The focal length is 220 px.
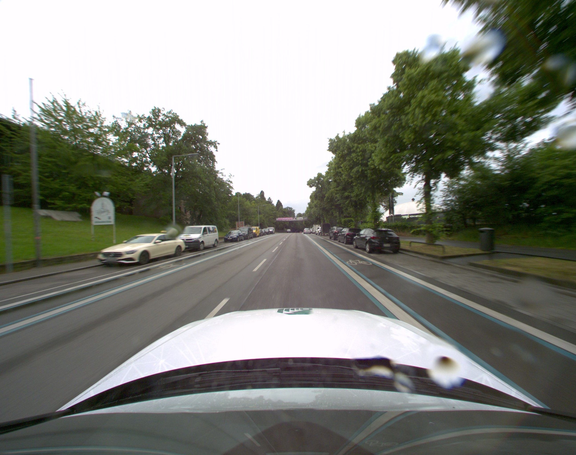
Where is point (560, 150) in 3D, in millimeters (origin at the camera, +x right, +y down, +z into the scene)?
(15346, -4279, 12316)

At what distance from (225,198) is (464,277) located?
4503cm

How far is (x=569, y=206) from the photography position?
10.8 m

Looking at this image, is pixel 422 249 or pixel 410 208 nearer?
pixel 422 249

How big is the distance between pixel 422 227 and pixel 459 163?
3707 millimetres

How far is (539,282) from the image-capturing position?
5426 millimetres

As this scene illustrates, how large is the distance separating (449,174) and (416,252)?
16.7 ft

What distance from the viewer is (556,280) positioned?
521cm

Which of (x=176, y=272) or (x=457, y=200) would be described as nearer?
(x=176, y=272)

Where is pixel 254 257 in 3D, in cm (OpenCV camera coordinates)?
(-195, 159, 1114)

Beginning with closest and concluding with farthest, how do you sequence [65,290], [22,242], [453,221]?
[65,290], [22,242], [453,221]

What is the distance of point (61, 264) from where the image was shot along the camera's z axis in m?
10.1

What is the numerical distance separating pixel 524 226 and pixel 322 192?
80.1 ft

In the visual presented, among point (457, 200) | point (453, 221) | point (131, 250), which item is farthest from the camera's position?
point (453, 221)

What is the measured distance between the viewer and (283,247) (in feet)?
54.4

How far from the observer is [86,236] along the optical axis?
16365 millimetres

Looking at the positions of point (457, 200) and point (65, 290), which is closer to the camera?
point (65, 290)

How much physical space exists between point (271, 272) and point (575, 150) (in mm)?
17918

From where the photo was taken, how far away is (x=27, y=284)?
22.5 feet

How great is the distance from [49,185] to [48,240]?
11.6m

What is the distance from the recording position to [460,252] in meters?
9.50

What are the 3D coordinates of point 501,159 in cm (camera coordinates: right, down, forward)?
(1308, -414, 1348)

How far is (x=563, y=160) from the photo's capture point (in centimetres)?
1150
